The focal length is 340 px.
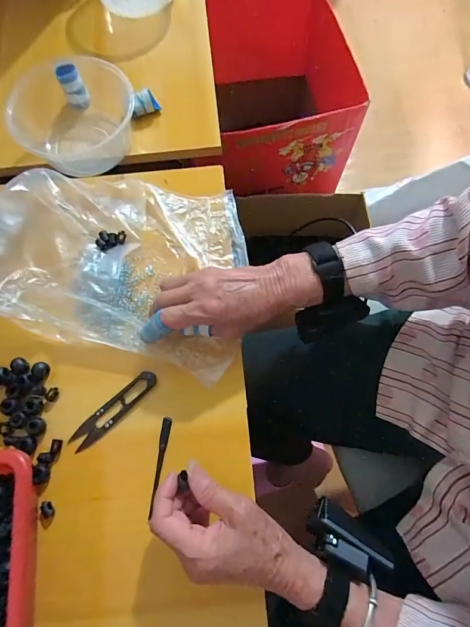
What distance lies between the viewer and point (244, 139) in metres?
0.66

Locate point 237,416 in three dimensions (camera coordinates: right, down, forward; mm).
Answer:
(3, 105, 339)

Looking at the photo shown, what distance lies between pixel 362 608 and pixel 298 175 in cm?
76.0

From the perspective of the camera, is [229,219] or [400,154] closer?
[229,219]

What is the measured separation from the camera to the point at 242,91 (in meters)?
0.92

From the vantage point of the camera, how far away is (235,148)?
0.67 metres

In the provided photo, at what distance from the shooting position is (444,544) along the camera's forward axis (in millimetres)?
314

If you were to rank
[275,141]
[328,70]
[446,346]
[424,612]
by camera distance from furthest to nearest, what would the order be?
[328,70] > [275,141] > [446,346] > [424,612]

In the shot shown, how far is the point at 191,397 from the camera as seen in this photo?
341 millimetres

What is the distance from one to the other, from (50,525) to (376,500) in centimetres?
37.1

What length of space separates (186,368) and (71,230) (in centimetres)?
21.0

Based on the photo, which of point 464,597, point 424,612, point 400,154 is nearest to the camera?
point 424,612

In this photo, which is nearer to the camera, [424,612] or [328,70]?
[424,612]

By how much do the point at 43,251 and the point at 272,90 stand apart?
80.9cm

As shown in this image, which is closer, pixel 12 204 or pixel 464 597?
pixel 464 597

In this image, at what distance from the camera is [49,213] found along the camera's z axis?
38.6 centimetres

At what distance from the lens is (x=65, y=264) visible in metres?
0.38

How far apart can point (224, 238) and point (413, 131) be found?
99.9 centimetres

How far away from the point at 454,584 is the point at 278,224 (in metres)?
0.66

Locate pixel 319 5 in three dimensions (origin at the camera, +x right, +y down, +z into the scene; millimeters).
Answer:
(184, -662, 774)

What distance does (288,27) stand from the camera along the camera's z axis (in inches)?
31.99

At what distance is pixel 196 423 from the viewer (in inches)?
13.23

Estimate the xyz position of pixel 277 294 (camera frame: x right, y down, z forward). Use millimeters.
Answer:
(39, -17, 317)
